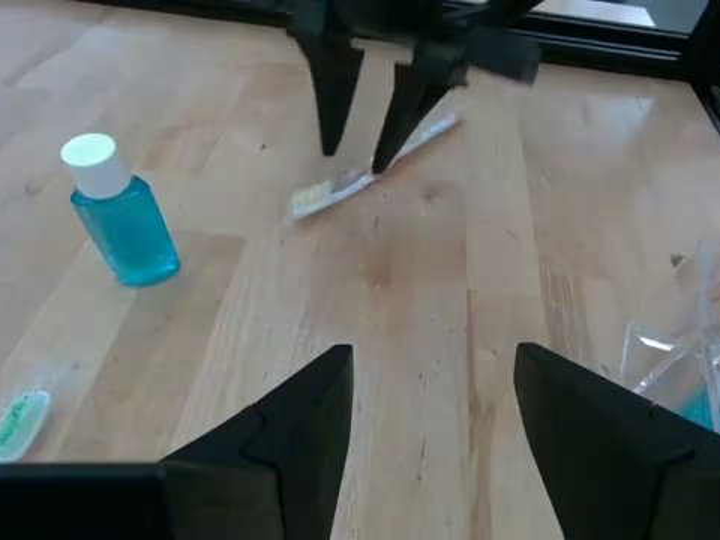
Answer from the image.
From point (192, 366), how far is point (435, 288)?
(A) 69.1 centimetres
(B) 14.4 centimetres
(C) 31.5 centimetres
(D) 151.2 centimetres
B
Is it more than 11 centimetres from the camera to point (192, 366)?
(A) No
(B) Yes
B
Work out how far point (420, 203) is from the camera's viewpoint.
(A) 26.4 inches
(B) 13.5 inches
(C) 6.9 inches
B
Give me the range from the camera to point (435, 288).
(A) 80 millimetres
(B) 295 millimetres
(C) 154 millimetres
B
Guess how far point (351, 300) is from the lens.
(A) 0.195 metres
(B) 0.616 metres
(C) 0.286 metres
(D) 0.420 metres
C
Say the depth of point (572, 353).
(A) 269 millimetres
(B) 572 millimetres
A
